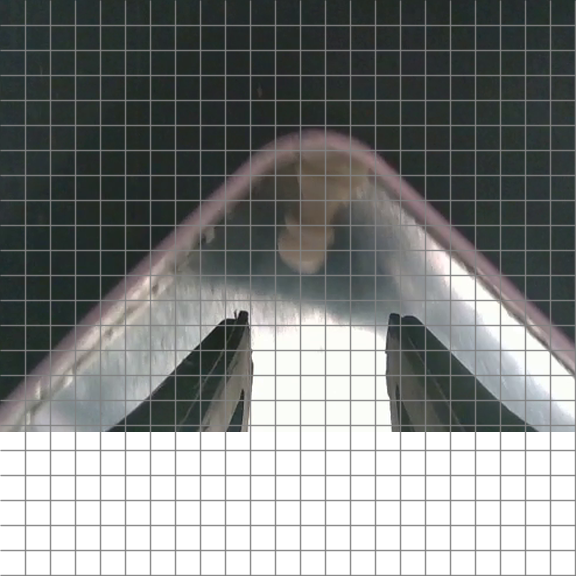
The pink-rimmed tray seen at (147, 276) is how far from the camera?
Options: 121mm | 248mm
121mm
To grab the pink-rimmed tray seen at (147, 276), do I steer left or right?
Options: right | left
left
